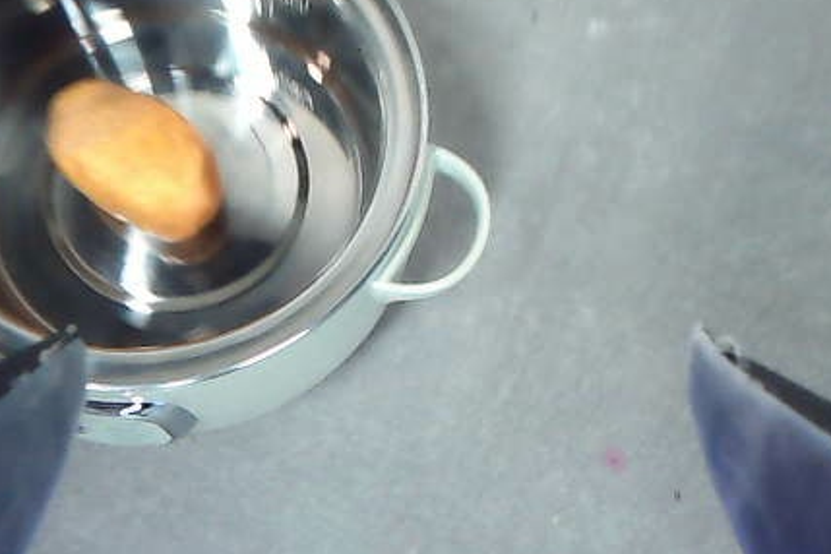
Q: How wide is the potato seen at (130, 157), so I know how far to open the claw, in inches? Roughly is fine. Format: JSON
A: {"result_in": 2}
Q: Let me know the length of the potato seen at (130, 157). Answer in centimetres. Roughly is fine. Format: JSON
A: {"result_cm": 9}
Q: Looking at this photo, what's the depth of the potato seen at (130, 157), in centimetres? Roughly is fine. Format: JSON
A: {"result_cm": 40}
